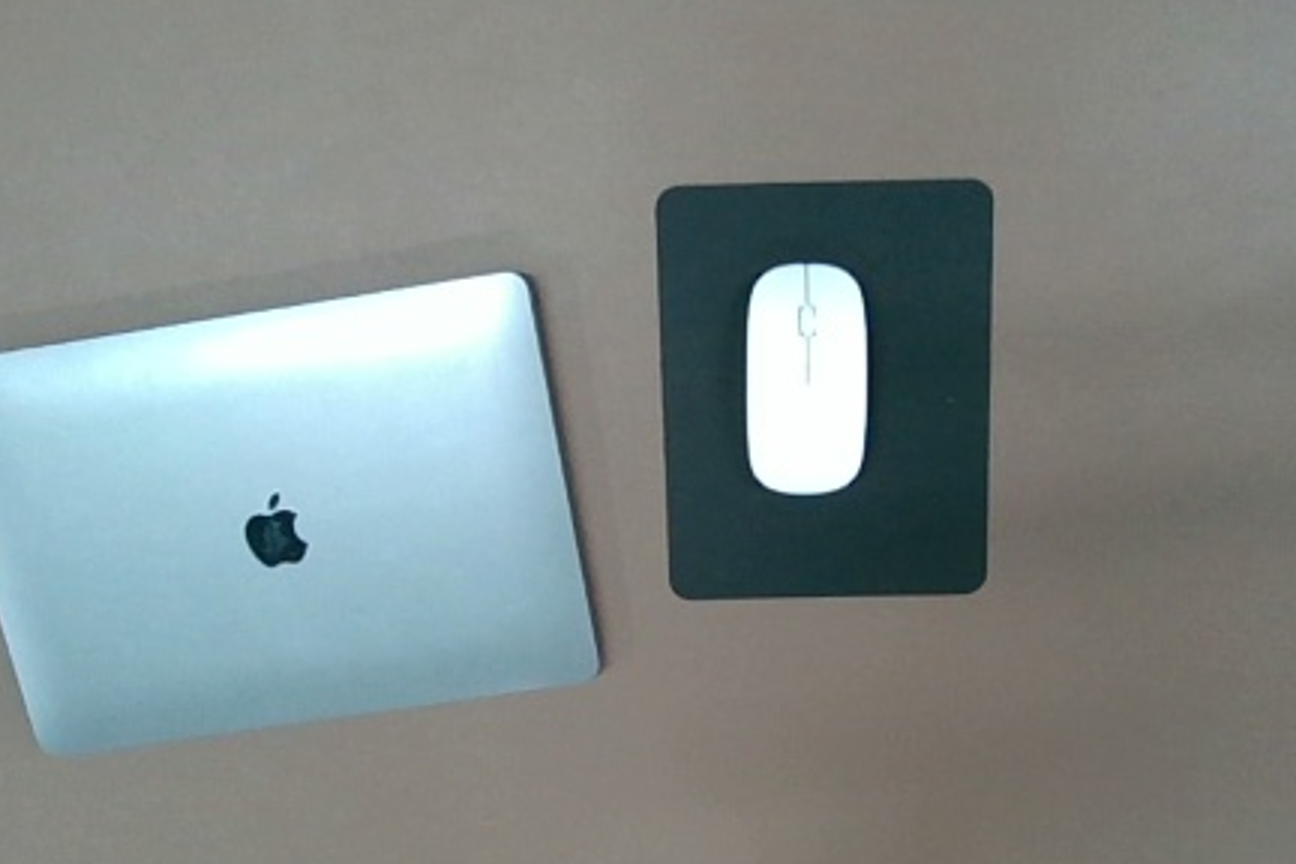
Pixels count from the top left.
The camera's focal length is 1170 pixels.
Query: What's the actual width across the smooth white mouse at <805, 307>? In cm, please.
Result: I'd say 5.7 cm.
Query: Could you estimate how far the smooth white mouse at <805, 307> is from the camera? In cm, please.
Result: Around 56.1 cm.
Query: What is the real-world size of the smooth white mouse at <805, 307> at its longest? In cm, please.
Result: 11.1 cm.
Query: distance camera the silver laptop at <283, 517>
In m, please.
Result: It's roughly 0.590 m from the lens.
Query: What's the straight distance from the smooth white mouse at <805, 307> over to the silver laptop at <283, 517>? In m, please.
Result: I get 0.284 m.
